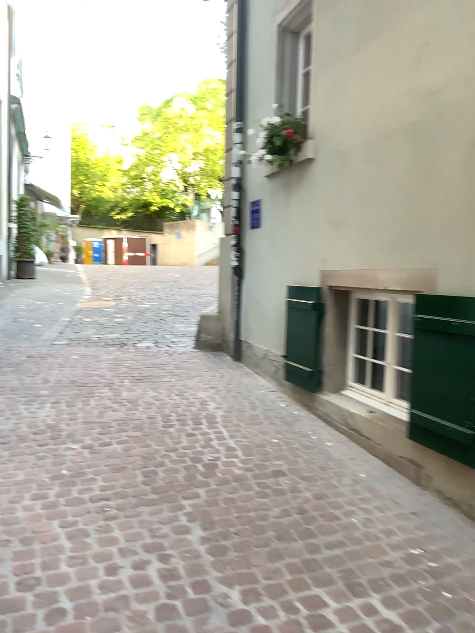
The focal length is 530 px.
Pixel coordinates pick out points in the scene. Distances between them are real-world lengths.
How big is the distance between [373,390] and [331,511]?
1.50 meters

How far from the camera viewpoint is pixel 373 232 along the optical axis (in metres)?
3.54

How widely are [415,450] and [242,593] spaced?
151 centimetres

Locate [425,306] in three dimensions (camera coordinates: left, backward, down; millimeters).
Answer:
(-1030, -2877, -16)

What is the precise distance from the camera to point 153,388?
4730 mm

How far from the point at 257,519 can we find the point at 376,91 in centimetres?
274

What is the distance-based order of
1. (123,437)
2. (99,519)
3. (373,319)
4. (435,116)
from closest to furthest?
(99,519), (435,116), (123,437), (373,319)

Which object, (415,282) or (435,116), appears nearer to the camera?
(435,116)

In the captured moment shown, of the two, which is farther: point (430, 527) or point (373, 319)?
point (373, 319)

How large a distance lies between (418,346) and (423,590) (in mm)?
1260

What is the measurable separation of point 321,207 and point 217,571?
9.47ft

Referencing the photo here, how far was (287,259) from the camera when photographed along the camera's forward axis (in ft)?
16.0

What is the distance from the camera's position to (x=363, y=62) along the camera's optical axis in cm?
360

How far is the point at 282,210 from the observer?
4.96 meters

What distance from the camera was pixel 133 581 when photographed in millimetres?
2076

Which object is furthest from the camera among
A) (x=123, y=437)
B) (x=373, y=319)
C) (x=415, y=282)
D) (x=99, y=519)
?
(x=373, y=319)

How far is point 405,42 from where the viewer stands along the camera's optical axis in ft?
10.4

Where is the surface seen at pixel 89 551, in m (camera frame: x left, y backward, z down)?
(0.63, -2.26, 1.04)

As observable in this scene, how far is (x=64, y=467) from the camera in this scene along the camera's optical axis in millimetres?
3080

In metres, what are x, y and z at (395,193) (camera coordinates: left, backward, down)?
(-0.99, -3.29, -0.73)

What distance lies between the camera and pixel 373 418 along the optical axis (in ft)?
11.7

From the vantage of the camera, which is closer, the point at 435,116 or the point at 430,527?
the point at 430,527

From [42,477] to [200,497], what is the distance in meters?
0.92
